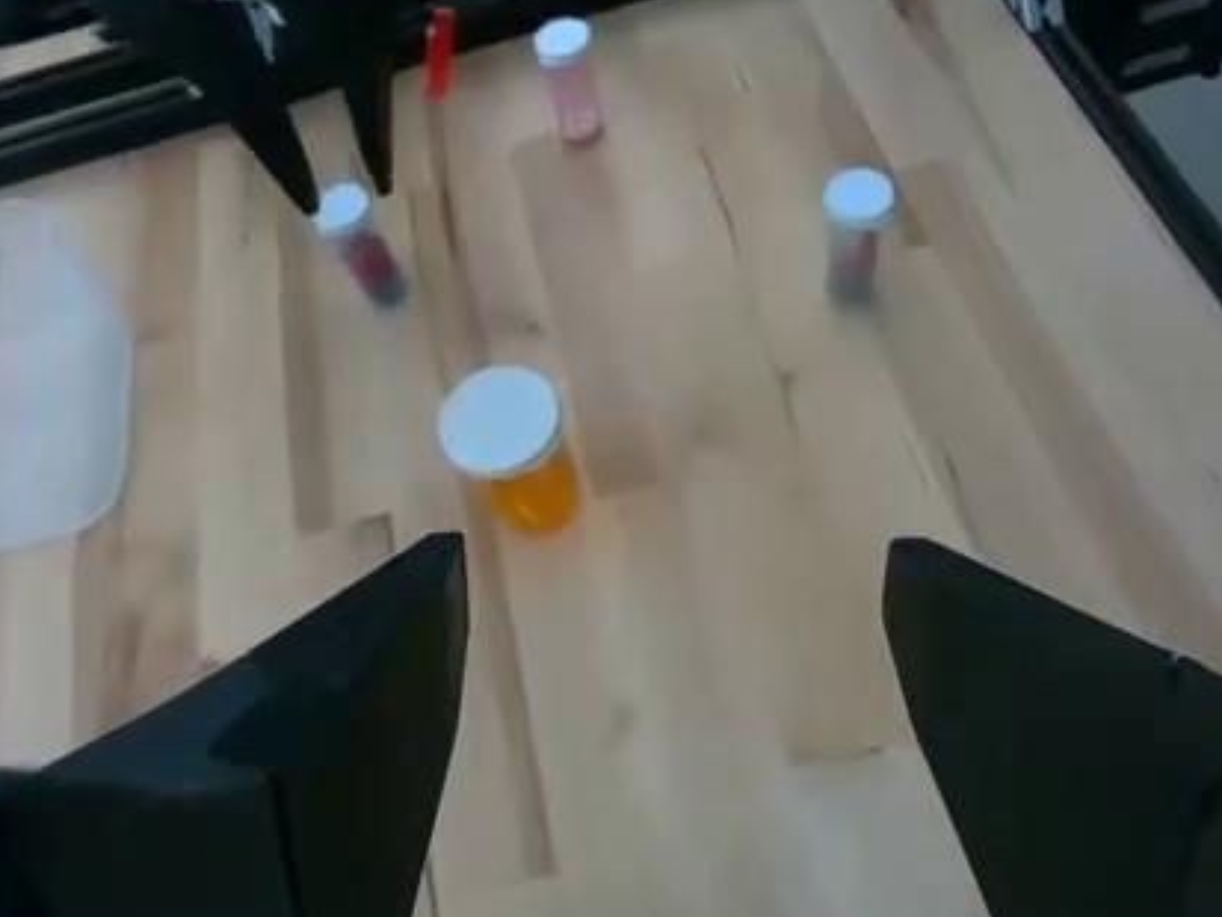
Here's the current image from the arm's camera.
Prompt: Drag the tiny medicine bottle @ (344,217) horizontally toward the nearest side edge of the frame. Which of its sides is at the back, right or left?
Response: right

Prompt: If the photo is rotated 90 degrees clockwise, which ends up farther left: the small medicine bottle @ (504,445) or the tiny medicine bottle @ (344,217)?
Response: the small medicine bottle

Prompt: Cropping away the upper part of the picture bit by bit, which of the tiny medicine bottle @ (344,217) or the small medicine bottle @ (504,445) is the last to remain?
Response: the small medicine bottle

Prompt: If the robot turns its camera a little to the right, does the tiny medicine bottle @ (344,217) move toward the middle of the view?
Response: no

